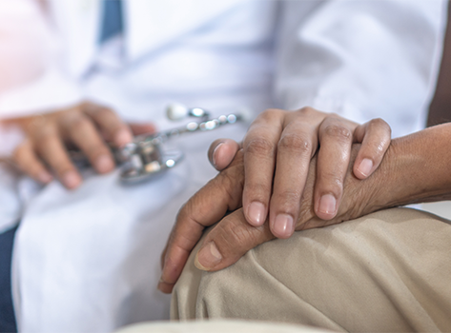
Question: What depth does the camera see the stethoscope at pixel x=152, y=145 at? Use cm. Leave out the unit.
Answer: 47.1

Question: Measure the stethoscope at pixel x=152, y=145 to the surface at x=244, y=254, straight line. Use cm. Leave out the unit.
Answer: 15.0

Question: Roughly how far is the surface at x=159, y=34 from the surface at x=152, y=146 in the actual scene? Use cm. Leave out the unit.
Answer: 19.8

Question: Which has the lower depth value, the surface at x=159, y=34 or the surface at x=152, y=146?
Answer: surface at x=152, y=146

Question: Along the viewing direction, how far away is the surface at x=405, y=87? Use cm. Leave out the unit.
Answer: 52.8

Question: Depth estimate for the surface at x=244, y=254, please. Use cm. Leave out the unit.
Answer: 35.8

